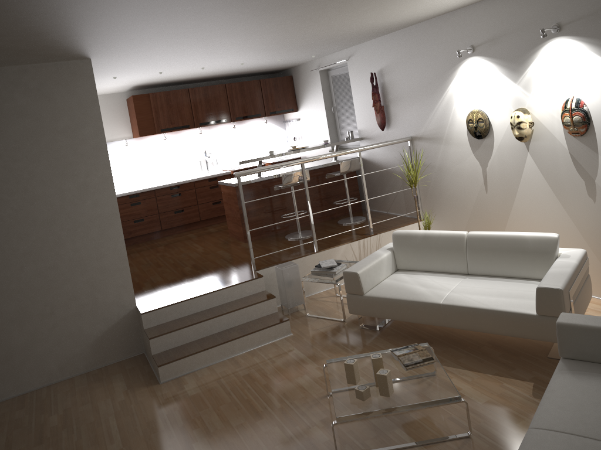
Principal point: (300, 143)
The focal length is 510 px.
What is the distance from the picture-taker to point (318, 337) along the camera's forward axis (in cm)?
458

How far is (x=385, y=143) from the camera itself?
20.2 feet

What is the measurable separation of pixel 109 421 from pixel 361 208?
178 inches

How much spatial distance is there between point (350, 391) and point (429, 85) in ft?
12.1

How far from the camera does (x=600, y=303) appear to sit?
435 centimetres

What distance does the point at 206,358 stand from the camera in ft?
14.4

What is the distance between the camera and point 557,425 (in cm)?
236

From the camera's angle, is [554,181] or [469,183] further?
[469,183]

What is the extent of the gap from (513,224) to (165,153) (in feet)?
18.3

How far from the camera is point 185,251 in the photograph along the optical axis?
6735 millimetres

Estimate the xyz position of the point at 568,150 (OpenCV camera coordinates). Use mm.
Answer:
(2331, 64, 4471)

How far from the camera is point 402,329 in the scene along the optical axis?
4.48 metres

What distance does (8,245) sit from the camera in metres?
4.39

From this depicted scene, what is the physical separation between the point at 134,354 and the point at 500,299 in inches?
131

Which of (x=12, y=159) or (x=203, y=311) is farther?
(x=203, y=311)

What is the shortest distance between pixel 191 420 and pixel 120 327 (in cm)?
152

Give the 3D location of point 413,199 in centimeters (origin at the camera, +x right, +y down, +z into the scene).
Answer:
(143, 72, 652)

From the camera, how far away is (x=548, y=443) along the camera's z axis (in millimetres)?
2255

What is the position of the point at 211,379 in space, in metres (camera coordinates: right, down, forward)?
(-0.72, 1.91, 4.14)

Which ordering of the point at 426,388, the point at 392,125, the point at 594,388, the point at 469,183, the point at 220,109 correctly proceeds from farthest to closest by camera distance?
the point at 220,109 → the point at 392,125 → the point at 469,183 → the point at 426,388 → the point at 594,388

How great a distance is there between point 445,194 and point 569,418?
3666mm

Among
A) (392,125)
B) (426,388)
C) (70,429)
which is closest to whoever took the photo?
(426,388)
